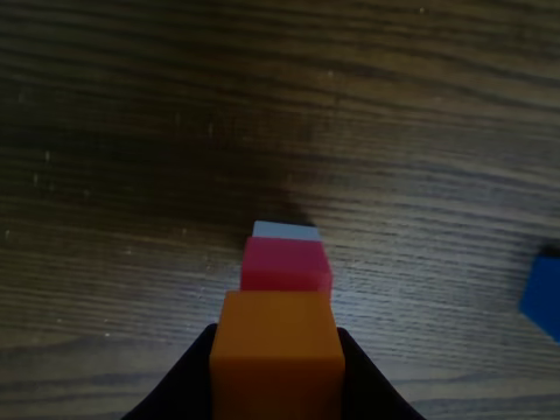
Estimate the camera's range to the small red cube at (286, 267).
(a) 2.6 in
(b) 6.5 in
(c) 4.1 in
c
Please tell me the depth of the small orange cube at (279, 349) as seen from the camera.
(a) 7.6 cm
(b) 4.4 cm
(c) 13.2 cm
a
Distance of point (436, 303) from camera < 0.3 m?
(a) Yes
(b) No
a
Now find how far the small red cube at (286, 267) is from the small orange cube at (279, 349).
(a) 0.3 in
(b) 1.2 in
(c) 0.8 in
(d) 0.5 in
b
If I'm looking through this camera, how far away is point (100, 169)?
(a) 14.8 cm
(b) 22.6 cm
a
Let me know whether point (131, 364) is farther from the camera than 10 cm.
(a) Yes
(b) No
a
